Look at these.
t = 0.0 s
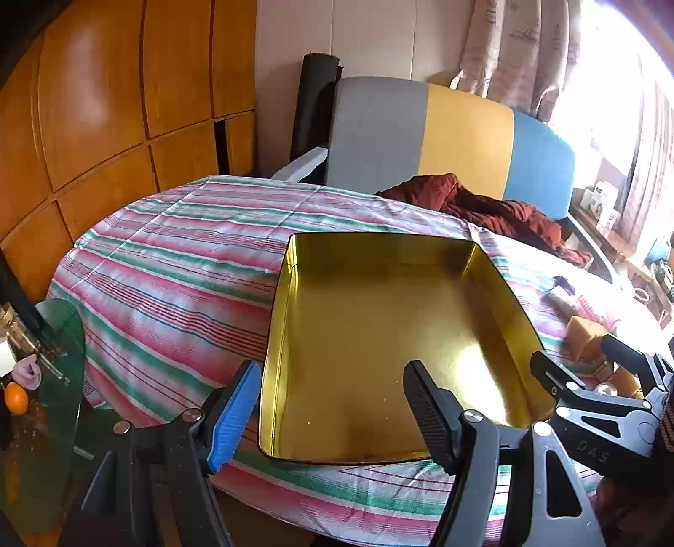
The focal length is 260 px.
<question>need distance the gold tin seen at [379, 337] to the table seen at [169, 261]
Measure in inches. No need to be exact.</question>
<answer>14</answer>
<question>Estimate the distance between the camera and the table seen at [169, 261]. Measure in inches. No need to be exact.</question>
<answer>15</answer>
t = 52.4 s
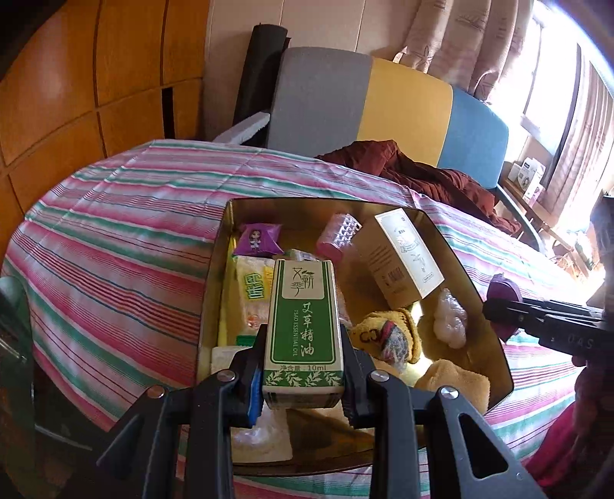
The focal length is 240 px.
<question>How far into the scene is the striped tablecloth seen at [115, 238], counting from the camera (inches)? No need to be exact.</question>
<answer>11</answer>
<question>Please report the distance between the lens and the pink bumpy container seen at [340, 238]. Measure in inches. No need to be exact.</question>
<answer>11</answer>
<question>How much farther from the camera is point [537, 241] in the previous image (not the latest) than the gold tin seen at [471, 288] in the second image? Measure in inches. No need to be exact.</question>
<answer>11</answer>
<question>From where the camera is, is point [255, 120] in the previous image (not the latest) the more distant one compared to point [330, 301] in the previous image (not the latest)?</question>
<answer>Yes</answer>
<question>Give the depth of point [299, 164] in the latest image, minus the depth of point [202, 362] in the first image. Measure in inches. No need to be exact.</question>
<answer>9</answer>
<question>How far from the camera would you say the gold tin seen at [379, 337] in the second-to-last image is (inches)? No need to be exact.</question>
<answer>11</answer>
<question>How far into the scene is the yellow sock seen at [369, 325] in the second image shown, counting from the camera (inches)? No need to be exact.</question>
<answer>7</answer>
